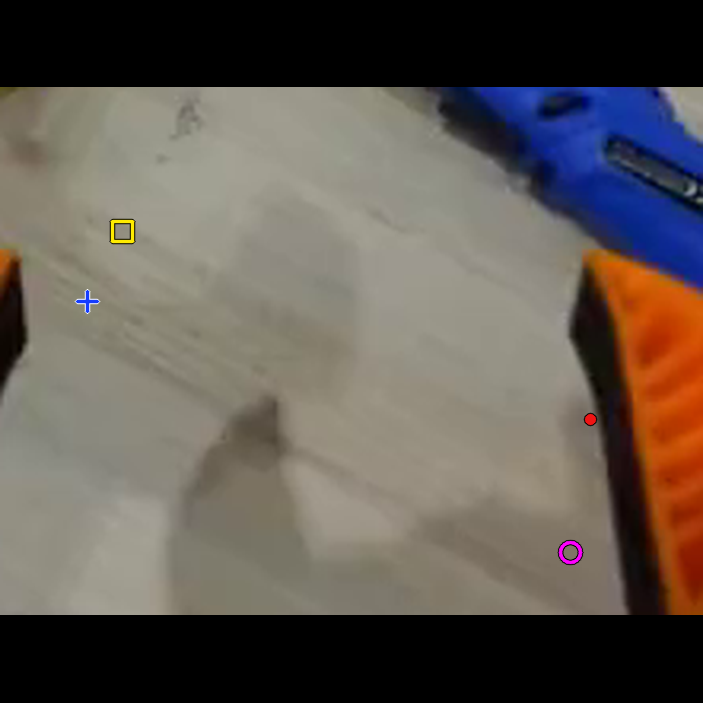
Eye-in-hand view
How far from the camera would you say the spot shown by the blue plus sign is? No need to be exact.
422 millimetres
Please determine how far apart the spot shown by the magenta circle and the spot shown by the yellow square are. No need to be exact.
195 millimetres
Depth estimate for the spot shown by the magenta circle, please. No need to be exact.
415 millimetres
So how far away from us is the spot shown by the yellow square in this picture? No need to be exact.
425 millimetres
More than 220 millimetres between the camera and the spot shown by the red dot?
yes
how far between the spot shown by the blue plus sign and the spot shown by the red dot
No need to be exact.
184 millimetres
